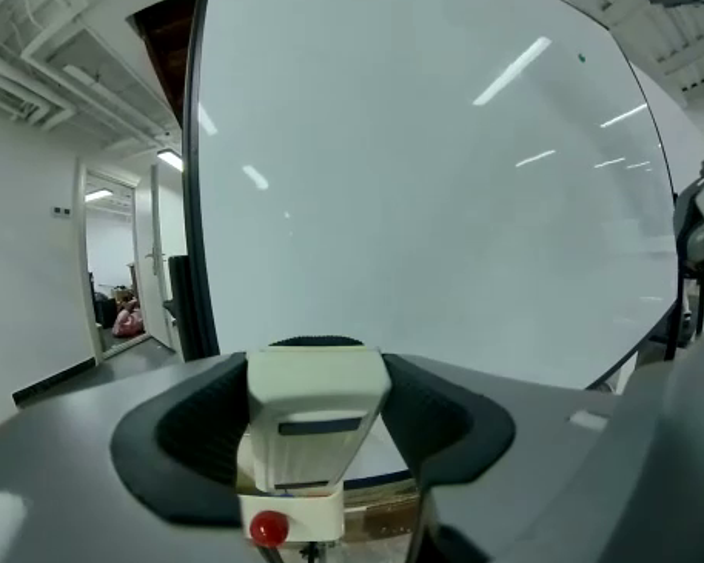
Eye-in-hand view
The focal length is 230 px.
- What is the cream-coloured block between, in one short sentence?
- The cream-coloured block is between the two black gripper jaws.
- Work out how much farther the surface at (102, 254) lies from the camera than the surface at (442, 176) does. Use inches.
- Approximately 85.1 in.
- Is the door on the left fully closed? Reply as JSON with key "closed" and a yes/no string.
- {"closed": "no"}
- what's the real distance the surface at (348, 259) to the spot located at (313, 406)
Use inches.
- Approximately 6.8 in.
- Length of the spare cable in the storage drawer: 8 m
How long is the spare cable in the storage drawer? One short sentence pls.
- The spare cable is 8 m long.
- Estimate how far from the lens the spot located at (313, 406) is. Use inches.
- Approximately 3.1 in.
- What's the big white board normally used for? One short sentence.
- It's normally used for writing and drawing on with dry-erase markers.
